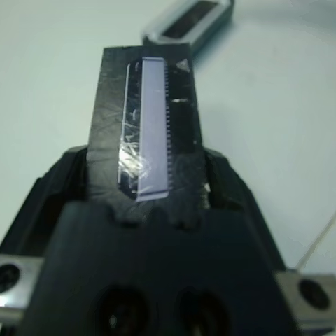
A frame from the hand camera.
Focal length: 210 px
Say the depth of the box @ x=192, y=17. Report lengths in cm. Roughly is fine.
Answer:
21 cm
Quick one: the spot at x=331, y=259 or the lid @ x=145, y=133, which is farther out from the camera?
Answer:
the spot at x=331, y=259
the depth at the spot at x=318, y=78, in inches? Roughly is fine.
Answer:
8 in
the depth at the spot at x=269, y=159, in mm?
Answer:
153 mm
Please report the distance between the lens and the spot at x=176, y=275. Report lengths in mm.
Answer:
44 mm
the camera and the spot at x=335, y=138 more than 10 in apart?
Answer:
no
